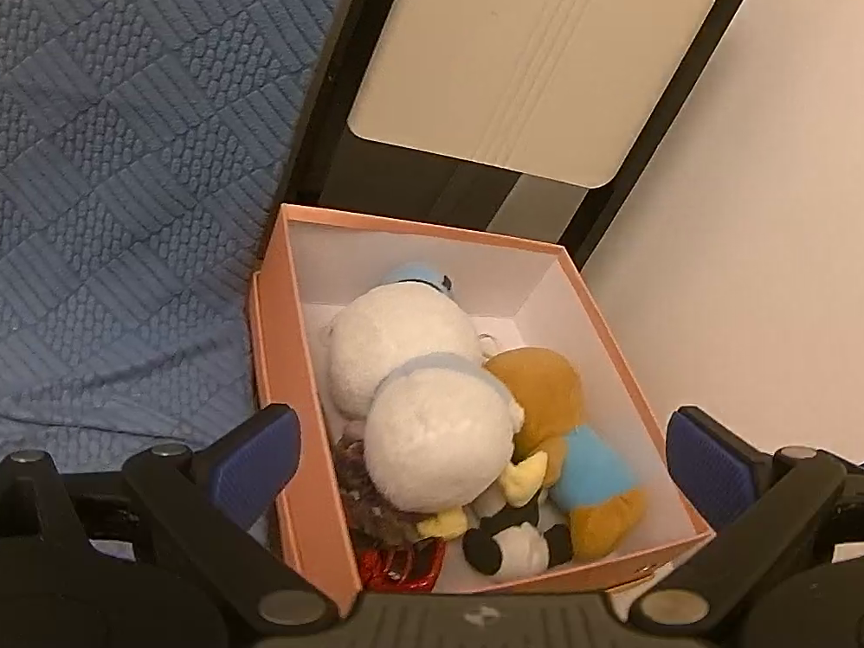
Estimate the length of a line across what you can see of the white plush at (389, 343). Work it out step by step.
Physical size: about 12.1 cm
Opposite edges: (329, 372), (460, 309)
Size in the image = sqrt((460 - 329)^2 + (372 - 309)^2) = 145 px
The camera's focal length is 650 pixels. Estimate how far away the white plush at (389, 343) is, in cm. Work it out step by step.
Distance = focal length * physical size / size in the image = 650 * 12.1 / 145 = 54.2 cm
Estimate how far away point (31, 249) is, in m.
0.464
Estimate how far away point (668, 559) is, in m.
0.487
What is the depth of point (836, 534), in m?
0.084
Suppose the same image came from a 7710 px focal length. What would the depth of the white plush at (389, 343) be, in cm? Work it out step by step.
Distance = focal length * physical size / size in the image = 7710 * 12.1 / 145 = 643.4 cm
